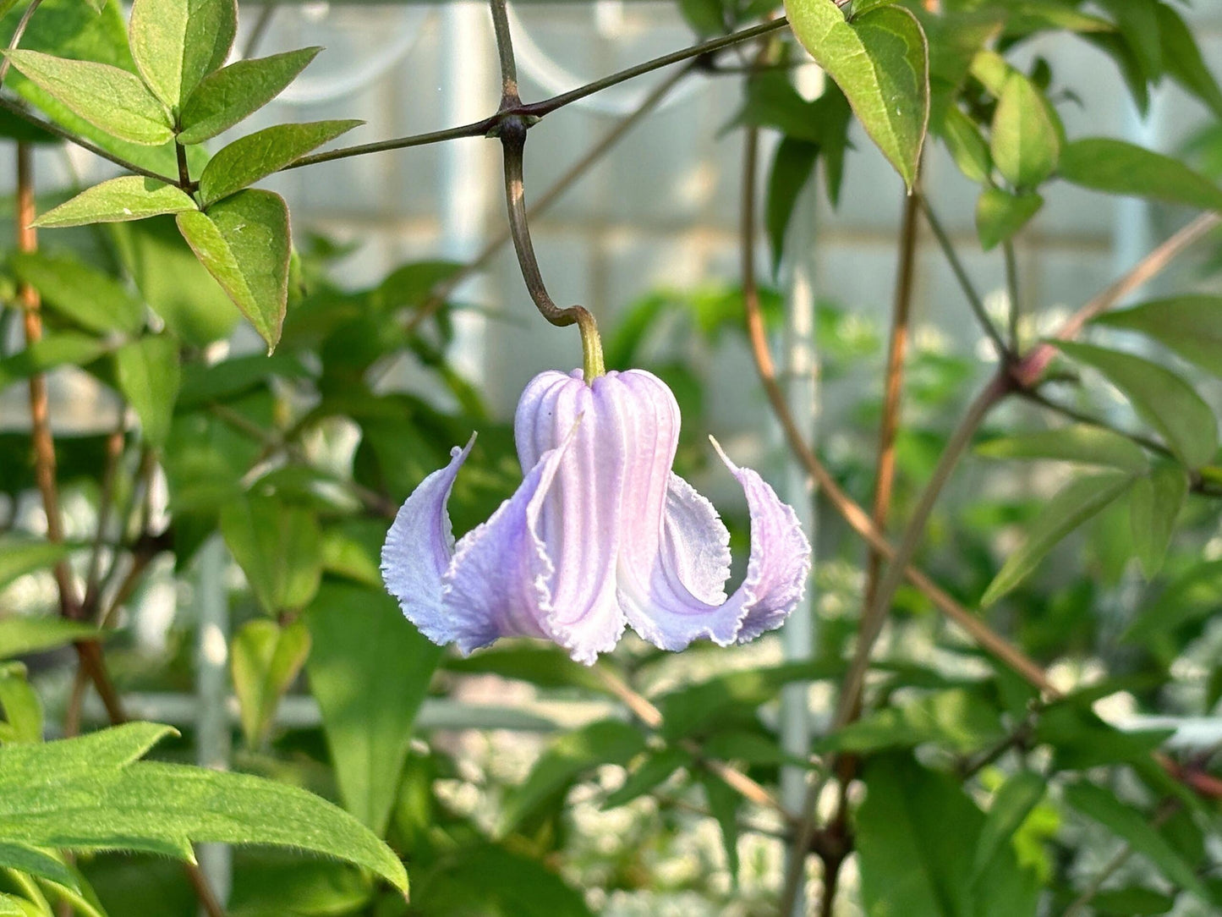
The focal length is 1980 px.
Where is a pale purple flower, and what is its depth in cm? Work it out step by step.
Position in the image: (594, 535)
Edge pixels: (389, 538), (803, 535)
Apparent size = √((803 - 389)² + (538 - 535)²) = 414 px
Actual size ≈ 4.9 cm
Distance = focal length · actual size / apparent size = 1980 · 4.9 / 414 = 23.4 cm
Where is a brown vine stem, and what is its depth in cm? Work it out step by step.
Position in the image: (545, 103)
Edge pixels: (285, 169), (787, 22)
Apparent size = √((787 - 285)² + (169 - 22)²) = 523 px
Actual size ≈ 6.0 cm
Distance = focal length · actual size / apparent size = 1980 · 6.0 / 523 = 22.7 cm
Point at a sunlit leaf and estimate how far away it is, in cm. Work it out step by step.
Position in the image: (118, 203)
Edge pixels: (35, 220), (189, 194)
Apparent size = √((189 - 35)² + (220 - 194)²) = 156 px
Actual size ≈ 1.8 cm
Distance = focal length · actual size / apparent size = 1980 · 1.8 / 156 = 22.8 cm
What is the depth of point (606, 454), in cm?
23.2
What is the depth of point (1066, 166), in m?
0.317
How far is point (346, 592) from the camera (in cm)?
33.8
